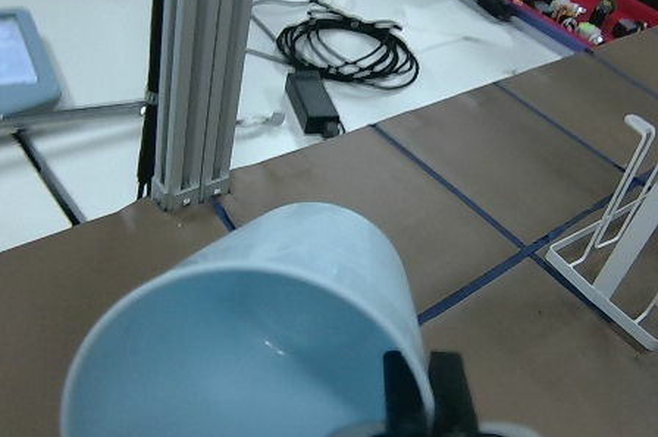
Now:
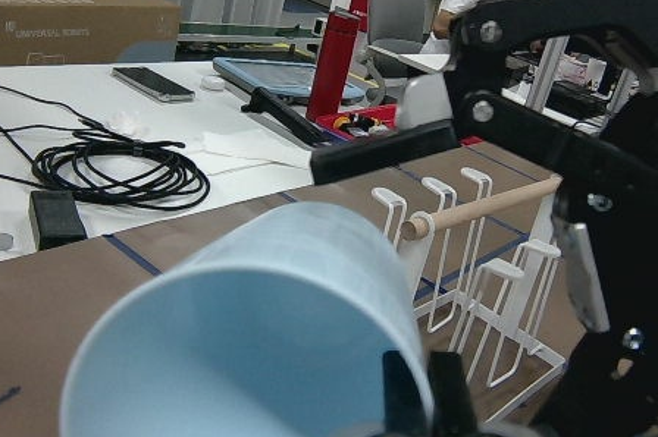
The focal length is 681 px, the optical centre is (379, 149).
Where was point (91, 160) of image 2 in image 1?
[323, 39]
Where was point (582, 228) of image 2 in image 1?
moved
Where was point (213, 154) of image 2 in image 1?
[415, 30]
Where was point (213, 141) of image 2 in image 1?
[413, 15]
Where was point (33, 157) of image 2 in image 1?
[275, 34]
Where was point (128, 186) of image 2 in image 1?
[356, 66]
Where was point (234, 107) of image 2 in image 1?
out of view
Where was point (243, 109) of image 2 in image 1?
out of view
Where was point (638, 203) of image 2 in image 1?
moved
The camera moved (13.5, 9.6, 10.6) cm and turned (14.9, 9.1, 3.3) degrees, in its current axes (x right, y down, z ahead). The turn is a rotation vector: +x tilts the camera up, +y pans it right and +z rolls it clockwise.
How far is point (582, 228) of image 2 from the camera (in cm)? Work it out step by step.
Same point in image 1: it moved, so can't triangulate
Depth: about 17.0 cm
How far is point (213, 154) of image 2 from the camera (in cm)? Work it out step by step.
Same point in image 1: (415, 30)
Lens distortion: small
Corrected for the turn = (415, 30) rotated by (-14.9, -9.1, -3.3) degrees = (304, 210)
Disparity in x = 304 - 213 = 91 px
Pixels from centre = 304 - 379 = -75 px
Depth = (focal length * move right - pixels from centre * move ahead) / disparity = (681 * 13.5 - (-75) * 10.6) / 91 = (9193.5 - (-795)) / 91 = 9988.5 / 91 = 109.8 cm
